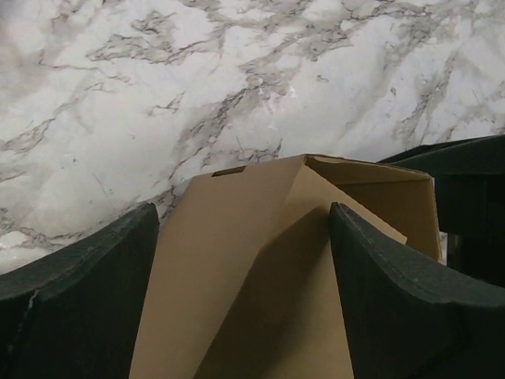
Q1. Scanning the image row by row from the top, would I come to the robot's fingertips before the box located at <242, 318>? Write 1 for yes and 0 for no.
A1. 1

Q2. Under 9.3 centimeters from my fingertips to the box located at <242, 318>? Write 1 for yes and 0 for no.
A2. 1

